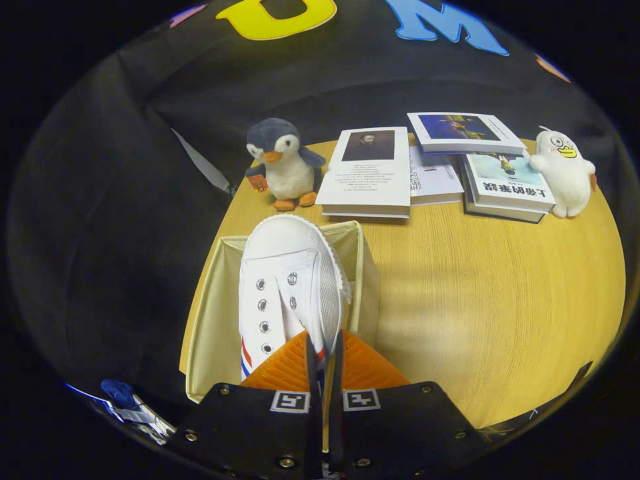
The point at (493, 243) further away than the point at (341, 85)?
No.

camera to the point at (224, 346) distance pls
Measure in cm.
25 cm.

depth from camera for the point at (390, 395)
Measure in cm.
6 cm.

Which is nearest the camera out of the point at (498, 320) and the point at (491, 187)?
The point at (498, 320).

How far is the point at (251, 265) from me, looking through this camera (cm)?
16 cm.

